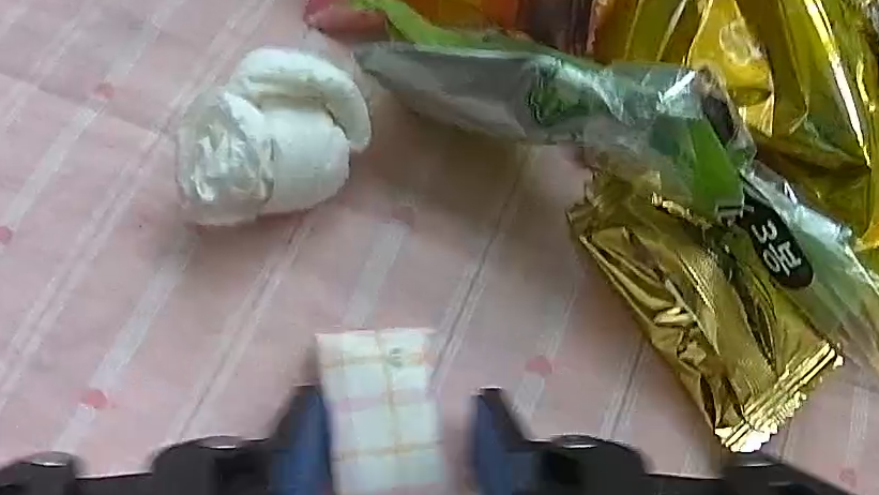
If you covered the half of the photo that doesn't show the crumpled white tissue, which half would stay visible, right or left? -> left
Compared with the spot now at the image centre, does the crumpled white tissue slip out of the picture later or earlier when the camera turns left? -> later
